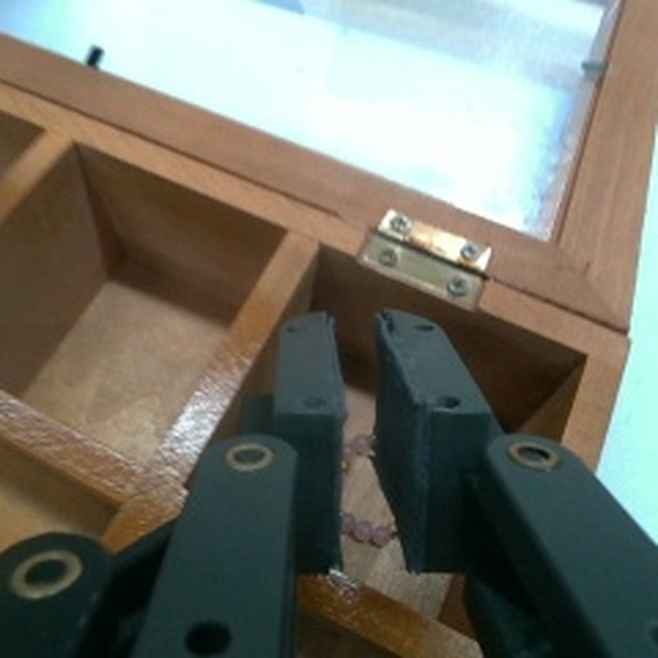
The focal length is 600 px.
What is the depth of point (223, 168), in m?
0.135
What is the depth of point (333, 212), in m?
0.130
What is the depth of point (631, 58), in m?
0.184
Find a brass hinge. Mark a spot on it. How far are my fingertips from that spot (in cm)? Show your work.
Where the fingertips would meet: pixel (347, 374), depth ≈ 11.2 cm
Brass hinge: pixel (415, 253), depth ≈ 12.5 cm
Forward = object depth − fingertip depth = 12.5 − 11.2 = 1.3 cm
Right of the fingertips ≈ 1.5 cm
Down from the fingertips ≈ -2.4 cm
Straight-line distance = √(forward² + right² + down²) = √(1.3² + 1.5² + (-2.4)²) = 3.1 cm
